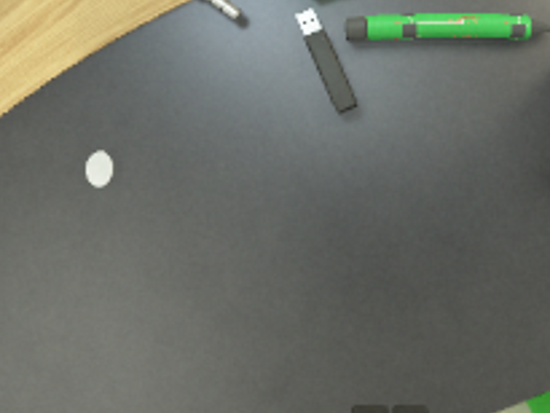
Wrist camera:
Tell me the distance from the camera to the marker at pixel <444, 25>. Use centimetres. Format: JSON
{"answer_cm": 18.5}
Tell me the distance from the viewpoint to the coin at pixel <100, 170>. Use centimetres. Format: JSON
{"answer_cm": 24.1}
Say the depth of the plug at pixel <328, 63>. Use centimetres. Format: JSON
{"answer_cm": 20.0}
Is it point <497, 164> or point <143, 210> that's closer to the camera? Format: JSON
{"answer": "point <497, 164>"}
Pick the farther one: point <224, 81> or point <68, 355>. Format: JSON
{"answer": "point <68, 355>"}
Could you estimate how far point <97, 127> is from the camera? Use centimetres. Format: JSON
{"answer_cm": 24.3}
